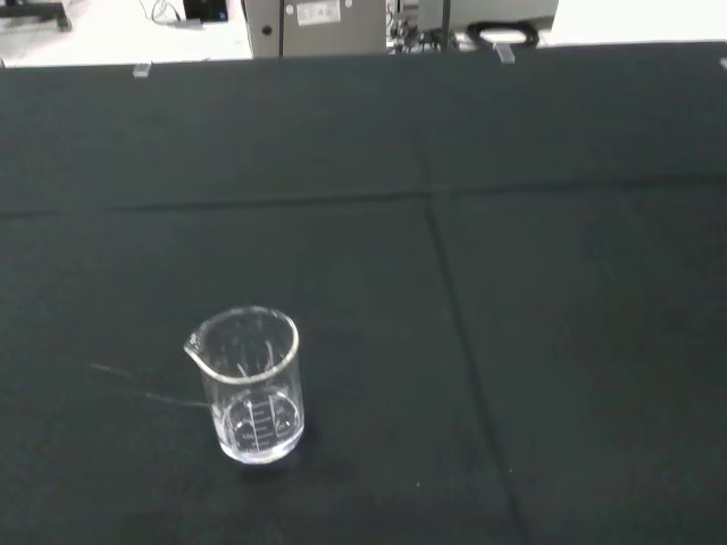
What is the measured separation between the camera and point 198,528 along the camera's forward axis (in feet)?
1.51

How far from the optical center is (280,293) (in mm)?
622

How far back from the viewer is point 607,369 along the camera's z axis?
0.56m

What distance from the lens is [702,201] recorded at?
0.72 metres

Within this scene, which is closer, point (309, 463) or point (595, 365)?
point (309, 463)

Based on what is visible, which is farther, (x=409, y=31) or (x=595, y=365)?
(x=409, y=31)

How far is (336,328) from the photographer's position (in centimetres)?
59.1

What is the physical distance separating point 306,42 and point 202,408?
1.83 meters

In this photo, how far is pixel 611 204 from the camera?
2.352 feet

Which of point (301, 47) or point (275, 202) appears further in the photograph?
point (301, 47)

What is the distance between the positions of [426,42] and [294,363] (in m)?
2.22

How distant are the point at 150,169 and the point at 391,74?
0.35 m

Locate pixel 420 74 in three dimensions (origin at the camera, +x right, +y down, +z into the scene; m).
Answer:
(0.072, -0.267, 0.930)

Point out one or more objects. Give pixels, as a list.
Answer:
- single clear beaker (249, 386)

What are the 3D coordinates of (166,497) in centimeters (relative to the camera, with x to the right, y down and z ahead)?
(-13.6, 15.3, 47.5)

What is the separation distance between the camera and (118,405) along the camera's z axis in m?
0.53

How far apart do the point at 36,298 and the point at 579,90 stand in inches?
26.80

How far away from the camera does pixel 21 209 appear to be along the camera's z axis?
2.347 ft
